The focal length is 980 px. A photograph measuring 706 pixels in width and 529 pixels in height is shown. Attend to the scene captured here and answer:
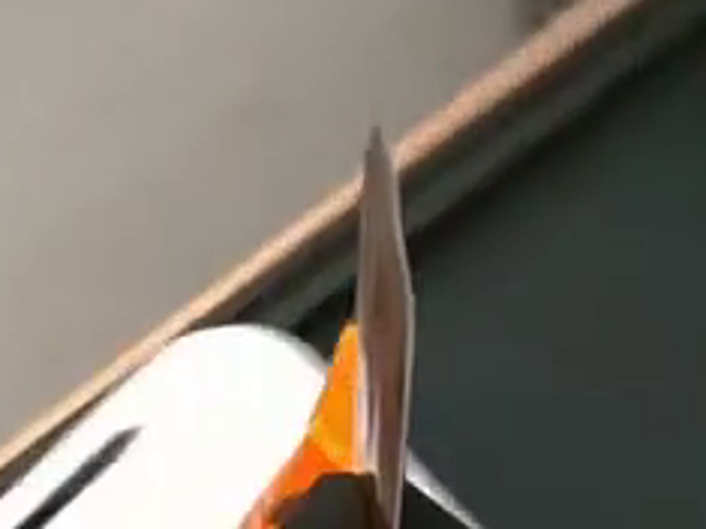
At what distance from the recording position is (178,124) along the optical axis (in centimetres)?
121.9

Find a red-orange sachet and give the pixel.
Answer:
(337, 419)

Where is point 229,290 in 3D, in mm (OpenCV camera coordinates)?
(-38, 8, 294)

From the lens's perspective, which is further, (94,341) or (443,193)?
(94,341)

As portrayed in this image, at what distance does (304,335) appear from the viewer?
0.301 m

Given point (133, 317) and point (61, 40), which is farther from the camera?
point (61, 40)

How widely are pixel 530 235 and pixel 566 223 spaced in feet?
0.038

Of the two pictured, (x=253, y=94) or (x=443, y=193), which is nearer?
(x=443, y=193)

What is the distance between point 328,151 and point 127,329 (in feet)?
1.054

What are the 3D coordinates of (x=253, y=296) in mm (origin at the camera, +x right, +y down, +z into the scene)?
(-30, 10, 293)

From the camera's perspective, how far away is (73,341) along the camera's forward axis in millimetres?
1143

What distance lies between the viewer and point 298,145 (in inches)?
47.12

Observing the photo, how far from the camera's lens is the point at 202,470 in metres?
0.233

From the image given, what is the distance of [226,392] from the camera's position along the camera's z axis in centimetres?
22.8

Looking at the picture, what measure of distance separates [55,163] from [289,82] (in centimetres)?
31.0

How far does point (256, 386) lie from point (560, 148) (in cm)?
14.1

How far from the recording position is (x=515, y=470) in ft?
0.949

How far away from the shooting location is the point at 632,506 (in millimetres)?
284
